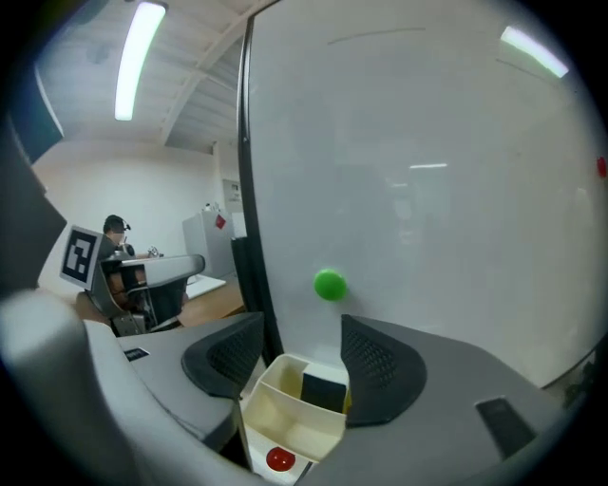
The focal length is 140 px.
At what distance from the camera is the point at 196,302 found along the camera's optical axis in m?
1.016

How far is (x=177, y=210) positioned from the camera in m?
1.990

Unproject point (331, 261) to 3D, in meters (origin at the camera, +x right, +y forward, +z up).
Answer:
(0.028, 0.144, -0.019)

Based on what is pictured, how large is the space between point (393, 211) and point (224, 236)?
2.416 m

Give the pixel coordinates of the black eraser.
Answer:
(323,390)

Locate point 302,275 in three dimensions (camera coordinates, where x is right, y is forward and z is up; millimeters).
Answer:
(-1, 161, -38)

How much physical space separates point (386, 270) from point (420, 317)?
0.211ft

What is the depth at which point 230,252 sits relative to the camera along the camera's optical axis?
2220 millimetres

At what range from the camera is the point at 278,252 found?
17.0 cm

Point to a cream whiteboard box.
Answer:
(286, 432)

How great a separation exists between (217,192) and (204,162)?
0.687 meters

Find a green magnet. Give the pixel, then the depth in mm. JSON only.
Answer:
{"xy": [330, 286], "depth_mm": 143}

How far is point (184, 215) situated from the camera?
6.902 ft

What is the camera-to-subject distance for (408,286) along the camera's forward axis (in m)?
0.113

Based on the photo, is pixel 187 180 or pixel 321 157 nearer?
pixel 321 157

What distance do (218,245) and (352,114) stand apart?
2.342m

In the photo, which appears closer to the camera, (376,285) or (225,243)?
(376,285)

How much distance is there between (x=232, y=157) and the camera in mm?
2647

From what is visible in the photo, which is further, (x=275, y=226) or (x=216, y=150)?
(x=216, y=150)

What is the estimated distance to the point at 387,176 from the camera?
0.109m
